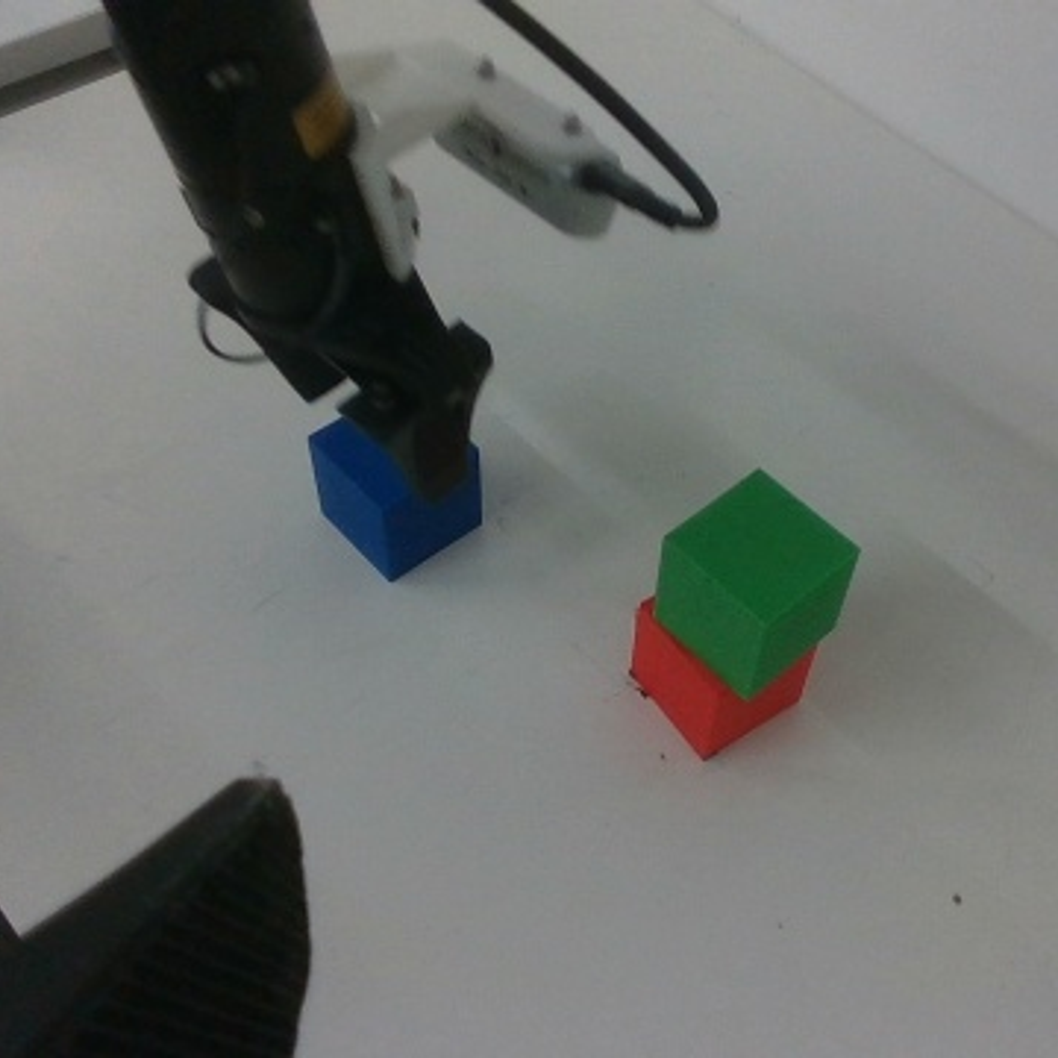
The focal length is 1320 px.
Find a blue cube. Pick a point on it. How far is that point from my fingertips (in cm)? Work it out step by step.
Where the fingertips would meet: at (700, 894), depth ≈ 11.9 cm
Blue cube: at (398, 527), depth ≈ 54.1 cm
Ahead = object depth − fingertip depth = 54.1 − 11.9 = 42.2 cm
Right of the fingertips ≈ -9.7 cm
Down from the fingertips ≈ -3.5 cm
Total distance = √(ahead² + right² + down²) = √(42.2² + (-9.7)² + (-3.5)²) = 43.4 cm
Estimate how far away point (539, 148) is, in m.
0.45
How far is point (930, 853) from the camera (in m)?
0.51
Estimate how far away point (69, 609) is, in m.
0.54
